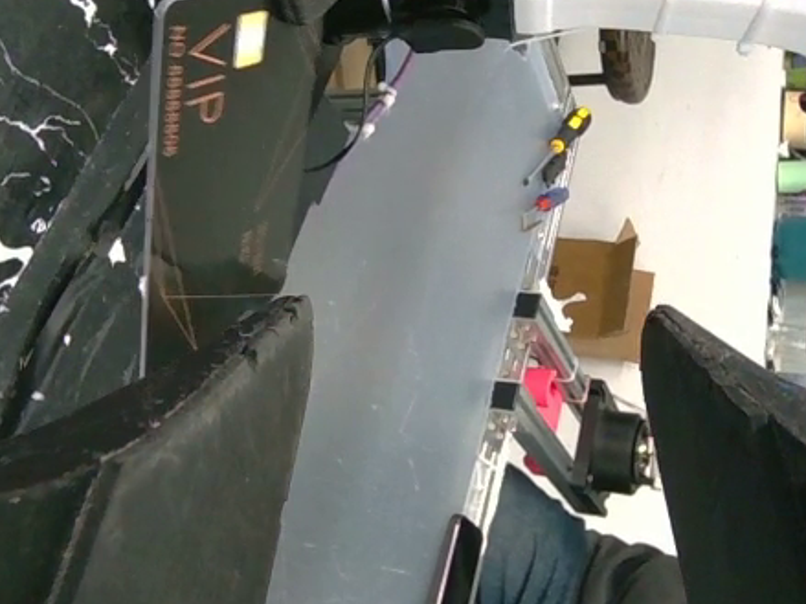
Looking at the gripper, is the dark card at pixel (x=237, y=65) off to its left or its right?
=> left
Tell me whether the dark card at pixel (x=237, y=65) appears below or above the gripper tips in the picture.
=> above
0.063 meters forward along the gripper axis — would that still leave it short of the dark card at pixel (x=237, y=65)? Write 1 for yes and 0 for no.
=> 0
